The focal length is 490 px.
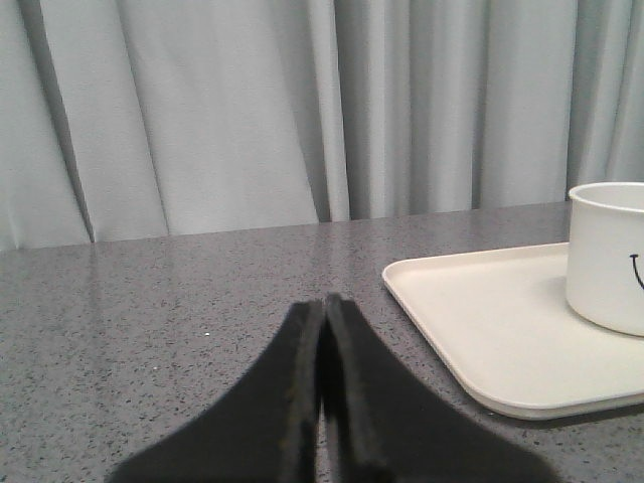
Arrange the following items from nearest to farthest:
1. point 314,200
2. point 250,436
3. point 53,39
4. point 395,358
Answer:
point 250,436 < point 395,358 < point 53,39 < point 314,200

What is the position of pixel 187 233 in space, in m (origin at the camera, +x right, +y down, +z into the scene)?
(-0.171, 0.019, 0.625)

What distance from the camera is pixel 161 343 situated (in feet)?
1.17

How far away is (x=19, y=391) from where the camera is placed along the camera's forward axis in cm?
30.7

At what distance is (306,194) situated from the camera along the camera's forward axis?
0.64 meters

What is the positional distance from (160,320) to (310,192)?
298 mm

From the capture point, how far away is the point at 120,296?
44.4 centimetres

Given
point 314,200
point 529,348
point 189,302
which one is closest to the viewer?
point 529,348

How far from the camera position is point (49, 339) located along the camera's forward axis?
37.2 cm

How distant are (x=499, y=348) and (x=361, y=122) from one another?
1.294 ft

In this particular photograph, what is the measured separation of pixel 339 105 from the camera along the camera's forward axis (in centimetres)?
62.0

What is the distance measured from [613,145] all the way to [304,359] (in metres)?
0.74

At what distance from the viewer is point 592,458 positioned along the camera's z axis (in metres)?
0.23

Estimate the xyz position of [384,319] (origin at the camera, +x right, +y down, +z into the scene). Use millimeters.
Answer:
(47, 76, 373)

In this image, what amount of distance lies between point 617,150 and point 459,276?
0.41 m

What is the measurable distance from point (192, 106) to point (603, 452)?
0.52 meters

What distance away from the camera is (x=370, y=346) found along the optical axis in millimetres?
90

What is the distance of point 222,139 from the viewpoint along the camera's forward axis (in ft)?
1.99

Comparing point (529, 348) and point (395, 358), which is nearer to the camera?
point (395, 358)

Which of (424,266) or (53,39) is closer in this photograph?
(424,266)

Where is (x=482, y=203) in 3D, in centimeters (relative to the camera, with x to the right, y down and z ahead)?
(23.3, -2.2, 72.2)

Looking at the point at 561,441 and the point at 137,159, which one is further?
the point at 137,159

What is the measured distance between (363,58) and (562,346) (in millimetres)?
431
